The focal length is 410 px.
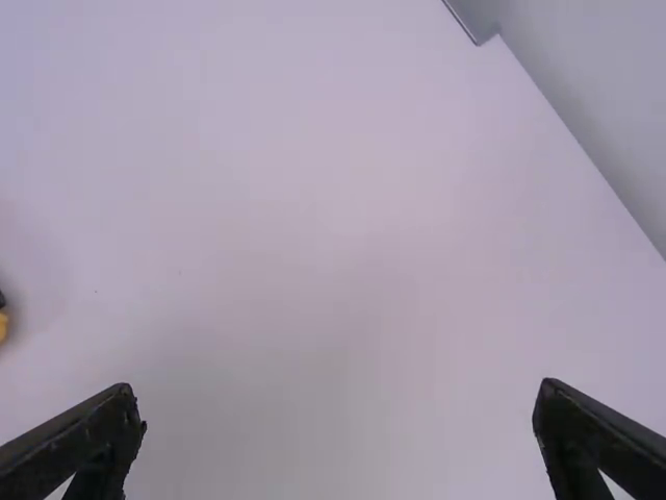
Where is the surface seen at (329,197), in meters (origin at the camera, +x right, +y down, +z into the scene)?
(-0.003, -0.033, 0.238)

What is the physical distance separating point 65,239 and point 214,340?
82mm

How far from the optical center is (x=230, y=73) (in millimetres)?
232

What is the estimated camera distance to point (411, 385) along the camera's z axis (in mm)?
233

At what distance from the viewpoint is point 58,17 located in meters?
0.203

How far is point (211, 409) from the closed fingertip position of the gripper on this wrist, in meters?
0.120

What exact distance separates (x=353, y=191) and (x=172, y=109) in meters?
0.109

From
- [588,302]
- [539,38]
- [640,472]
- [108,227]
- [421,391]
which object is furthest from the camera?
[539,38]

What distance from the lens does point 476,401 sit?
24.6cm

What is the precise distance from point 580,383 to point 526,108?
0.686ft

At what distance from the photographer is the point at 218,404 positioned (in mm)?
194

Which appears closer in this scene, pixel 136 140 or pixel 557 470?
pixel 557 470

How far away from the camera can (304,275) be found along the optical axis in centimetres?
22.3

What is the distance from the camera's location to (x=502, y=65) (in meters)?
0.320

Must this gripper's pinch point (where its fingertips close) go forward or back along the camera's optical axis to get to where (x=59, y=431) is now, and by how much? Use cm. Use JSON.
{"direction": "back", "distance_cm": 2.5}

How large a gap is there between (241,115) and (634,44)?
0.928ft

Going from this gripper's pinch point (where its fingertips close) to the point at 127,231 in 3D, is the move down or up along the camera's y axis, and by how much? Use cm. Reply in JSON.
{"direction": "up", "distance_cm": 4.6}

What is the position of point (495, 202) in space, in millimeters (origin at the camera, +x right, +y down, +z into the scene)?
(114, -37, 286)

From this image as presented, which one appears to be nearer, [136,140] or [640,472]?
[640,472]

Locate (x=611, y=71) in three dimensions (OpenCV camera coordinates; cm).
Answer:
(21.2, -14.0, 30.9)

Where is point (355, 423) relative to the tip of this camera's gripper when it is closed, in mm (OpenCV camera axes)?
(10, 55, 121)

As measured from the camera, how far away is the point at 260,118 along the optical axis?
233mm

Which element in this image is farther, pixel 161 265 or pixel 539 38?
pixel 539 38

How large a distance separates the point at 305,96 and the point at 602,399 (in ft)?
0.944

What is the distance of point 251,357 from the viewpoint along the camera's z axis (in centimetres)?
20.4

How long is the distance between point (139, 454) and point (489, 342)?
20.4 centimetres

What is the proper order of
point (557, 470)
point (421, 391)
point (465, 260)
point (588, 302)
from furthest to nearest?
point (588, 302)
point (465, 260)
point (421, 391)
point (557, 470)
